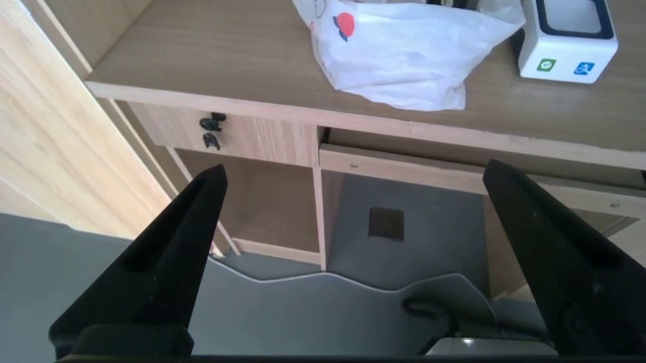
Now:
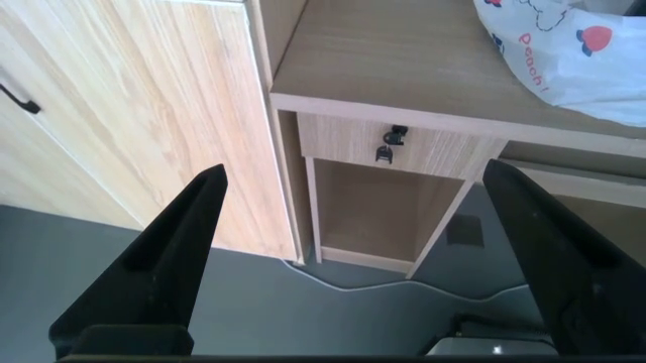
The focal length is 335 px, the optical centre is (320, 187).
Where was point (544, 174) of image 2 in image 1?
[368, 159]
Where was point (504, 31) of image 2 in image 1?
[306, 21]
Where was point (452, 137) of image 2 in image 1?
[267, 123]
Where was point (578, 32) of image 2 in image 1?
[334, 19]
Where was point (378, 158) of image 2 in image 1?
[207, 145]
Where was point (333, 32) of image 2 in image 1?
[169, 25]
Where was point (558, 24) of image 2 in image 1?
[324, 12]
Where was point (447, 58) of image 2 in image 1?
[266, 48]
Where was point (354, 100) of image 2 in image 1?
[159, 87]
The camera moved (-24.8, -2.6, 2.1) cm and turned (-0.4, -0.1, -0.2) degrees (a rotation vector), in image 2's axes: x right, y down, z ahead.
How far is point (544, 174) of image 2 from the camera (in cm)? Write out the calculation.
Match in image 1: (368, 159)
Lens distortion: small
Corrected for the turn = (368, 159) rotated by (0.4, 0.1, 0.2) degrees = (369, 157)
Disparity in x = 369 - 544 = -175 px
Pixels from centre = 369 - 320 = 49 px
Depth = (focal length * move right - pixels from centre * move ahead) / disparity = (335 * (-24.8) - 49 * 2.1) / (-175) = (-8308 - 102.9) / (-175) = -8410.9 / (-175) = 48.1 cm
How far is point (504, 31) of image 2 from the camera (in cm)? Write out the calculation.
Match in image 1: (306, 21)
Lens distortion: small
Corrected for the turn = (306, 21) rotated by (0.4, 0.1, 0.2) degrees = (307, 18)
Disparity in x = 307 - 504 = -197 px
Pixels from centre = 307 - 320 = -13 px
Depth = (focal length * move right - pixels from centre * move ahead) / disparity = (335 * (-24.8) - (-13) * 2.1) / (-197) = (-8308 - (-27.3)) / (-197) = -8280.7 / (-197) = 42.0 cm
